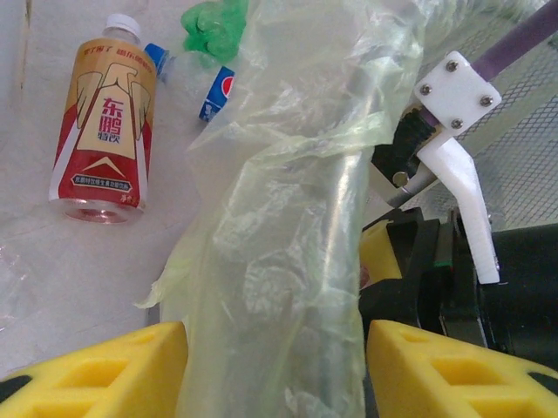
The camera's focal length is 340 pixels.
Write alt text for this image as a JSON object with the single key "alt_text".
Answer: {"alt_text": "Yellow gripper fingers at a translucent plastic bag, with drink bottles on a pale surface"}
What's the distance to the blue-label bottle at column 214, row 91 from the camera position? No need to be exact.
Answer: It's roughly 324 mm from the lens.
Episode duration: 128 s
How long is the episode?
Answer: 128 seconds
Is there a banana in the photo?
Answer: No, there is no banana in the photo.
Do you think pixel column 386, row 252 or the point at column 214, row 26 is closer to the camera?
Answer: Pixel column 386, row 252, by the look of it.
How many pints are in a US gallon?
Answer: There are 8 pints in a US gallon.
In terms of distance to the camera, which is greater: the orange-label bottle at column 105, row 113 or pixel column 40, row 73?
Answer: Pixel column 40, row 73, by depth.
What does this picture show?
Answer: A gripper with yellow fingers is at a translucent plastic bag, with a red and gold drink bottle, a bottle with a blue label and a crumpled green item lying on a pale surface nearby.
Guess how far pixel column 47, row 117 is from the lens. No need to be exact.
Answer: 294 mm from the camera.
